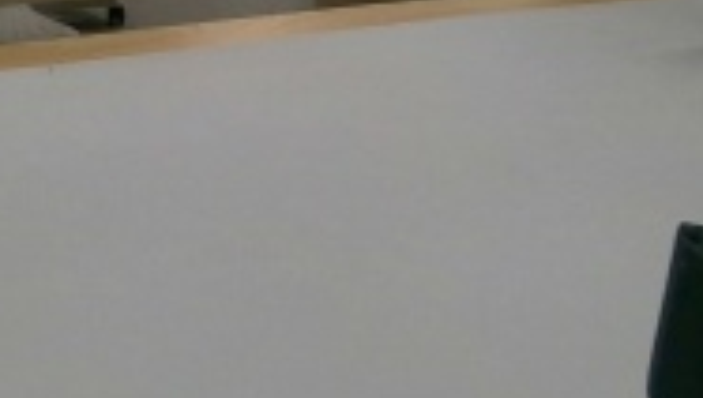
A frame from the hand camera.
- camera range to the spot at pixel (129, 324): 24.9 centimeters
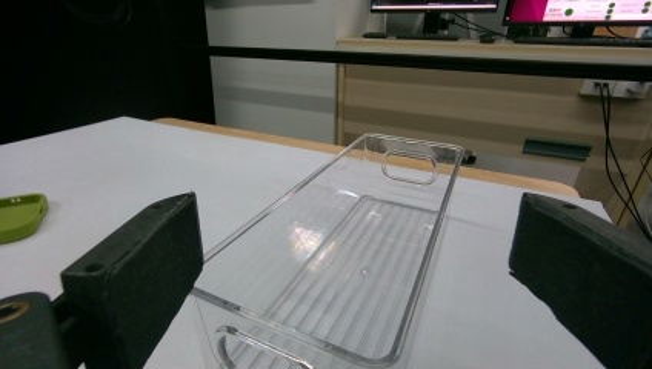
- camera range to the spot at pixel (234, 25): 161.7 centimeters
